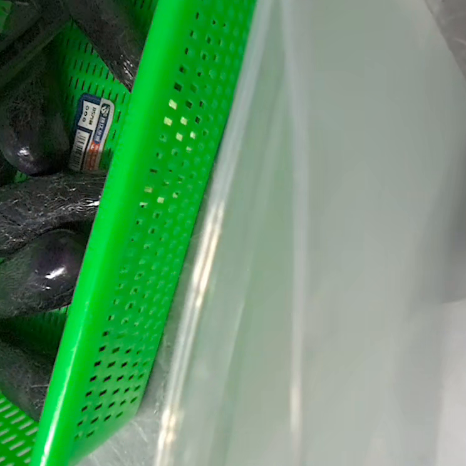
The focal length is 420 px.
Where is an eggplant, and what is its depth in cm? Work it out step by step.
Pixel: (7, 217)
Opposite edges: (24, 181), (44, 232)
Span in the image = √((44 − 24)² + (232 − 181)²) = 55 px
Actual span ≈ 3.4 cm
Depth = focal length × actual span / span in the image = 420 × 3.4 / 55 = 26.0 cm
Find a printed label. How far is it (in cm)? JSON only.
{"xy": [95, 110], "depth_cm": 28.5}
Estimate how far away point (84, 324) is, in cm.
17.2
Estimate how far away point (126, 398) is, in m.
0.241
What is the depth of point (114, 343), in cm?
20.4
